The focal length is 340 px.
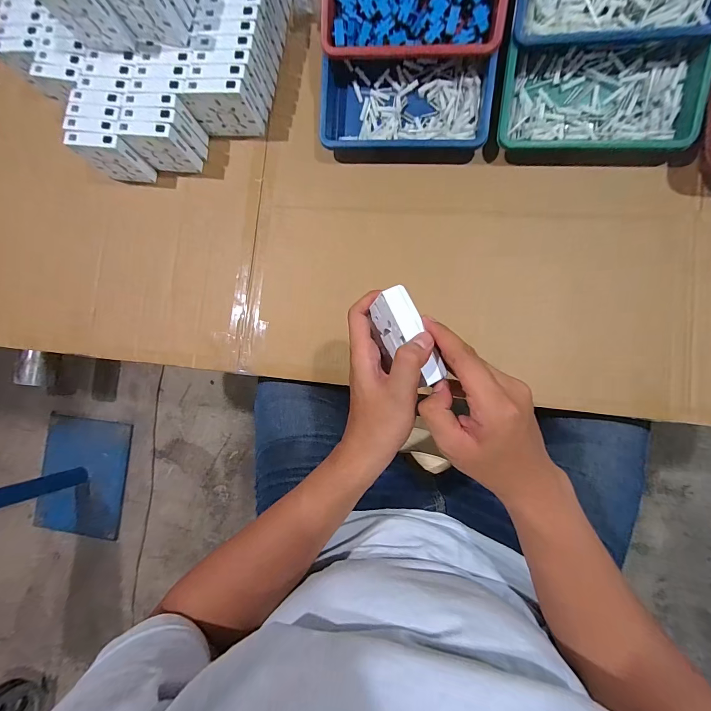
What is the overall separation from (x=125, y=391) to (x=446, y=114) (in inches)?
56.54

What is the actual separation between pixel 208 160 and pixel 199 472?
1107 millimetres

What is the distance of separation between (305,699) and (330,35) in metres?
0.692

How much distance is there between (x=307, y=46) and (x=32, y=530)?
6.394 ft

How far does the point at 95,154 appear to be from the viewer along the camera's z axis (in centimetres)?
51.9

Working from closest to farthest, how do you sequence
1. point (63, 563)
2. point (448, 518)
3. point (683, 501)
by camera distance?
point (448, 518) < point (683, 501) < point (63, 563)

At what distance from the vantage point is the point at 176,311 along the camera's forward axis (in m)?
0.549

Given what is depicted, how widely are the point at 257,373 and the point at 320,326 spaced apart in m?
0.121

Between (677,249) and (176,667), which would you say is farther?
(677,249)

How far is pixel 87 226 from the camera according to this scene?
603mm

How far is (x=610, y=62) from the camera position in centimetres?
44.9

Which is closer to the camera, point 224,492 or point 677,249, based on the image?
point 677,249

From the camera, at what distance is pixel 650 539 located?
1100 millimetres

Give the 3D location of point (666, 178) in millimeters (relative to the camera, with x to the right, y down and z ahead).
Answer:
(413, -235, 449)

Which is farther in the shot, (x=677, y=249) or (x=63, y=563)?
(x=63, y=563)

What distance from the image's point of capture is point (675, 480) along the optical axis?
1.073 metres

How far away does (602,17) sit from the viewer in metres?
0.420

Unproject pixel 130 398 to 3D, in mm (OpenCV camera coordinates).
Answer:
(-891, 170, 1339)

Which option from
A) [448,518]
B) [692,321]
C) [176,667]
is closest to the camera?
[176,667]

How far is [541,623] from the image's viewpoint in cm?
32.2

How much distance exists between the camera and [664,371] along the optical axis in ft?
1.439

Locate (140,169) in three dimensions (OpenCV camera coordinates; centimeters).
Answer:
(-34.5, -29.9, 54.3)

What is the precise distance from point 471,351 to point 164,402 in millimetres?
1373
